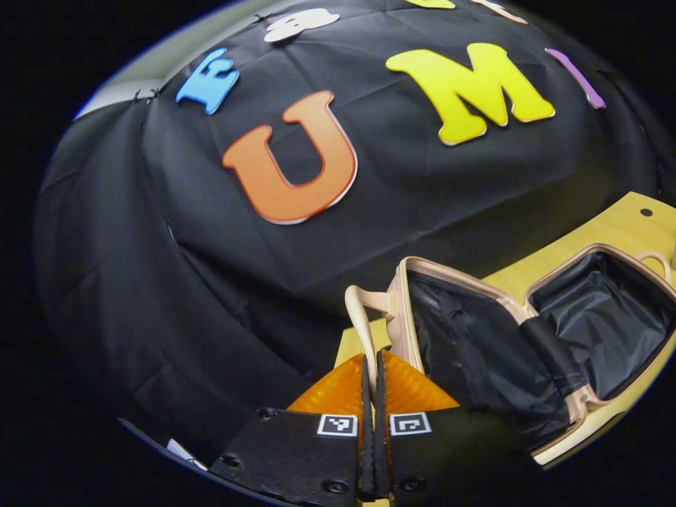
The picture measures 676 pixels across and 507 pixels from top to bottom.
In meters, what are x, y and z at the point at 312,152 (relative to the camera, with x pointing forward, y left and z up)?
(0.400, 0.058, 0.225)

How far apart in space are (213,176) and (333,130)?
314 mm

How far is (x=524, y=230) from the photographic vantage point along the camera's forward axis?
35.5cm

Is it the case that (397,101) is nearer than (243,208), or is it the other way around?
(397,101)

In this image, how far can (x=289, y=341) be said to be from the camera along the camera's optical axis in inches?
22.88

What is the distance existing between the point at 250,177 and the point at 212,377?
21.26 inches

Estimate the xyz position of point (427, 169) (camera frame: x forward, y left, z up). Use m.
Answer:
(0.362, -0.159, 0.179)

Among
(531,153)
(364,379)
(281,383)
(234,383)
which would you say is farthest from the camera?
(281,383)

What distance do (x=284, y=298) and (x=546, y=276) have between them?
55.8 centimetres

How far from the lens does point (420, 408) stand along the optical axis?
0.222 ft

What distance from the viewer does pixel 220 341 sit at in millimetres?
466

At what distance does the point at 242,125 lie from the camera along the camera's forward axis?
1.345ft

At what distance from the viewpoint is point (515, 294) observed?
33.0 cm

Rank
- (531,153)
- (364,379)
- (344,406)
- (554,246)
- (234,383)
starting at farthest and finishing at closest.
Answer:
(234,383)
(554,246)
(531,153)
(364,379)
(344,406)

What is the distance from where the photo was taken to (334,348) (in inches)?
23.54

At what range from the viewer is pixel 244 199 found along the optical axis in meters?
0.466

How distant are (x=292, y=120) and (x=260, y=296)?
470 mm

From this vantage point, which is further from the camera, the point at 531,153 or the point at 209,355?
the point at 209,355

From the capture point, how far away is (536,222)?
1.115 ft

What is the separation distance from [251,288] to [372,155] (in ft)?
1.448

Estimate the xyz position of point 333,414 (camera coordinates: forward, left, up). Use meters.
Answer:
(0.069, 0.006, -0.074)

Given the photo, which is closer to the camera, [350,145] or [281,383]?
[350,145]

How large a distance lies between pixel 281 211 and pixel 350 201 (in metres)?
0.148
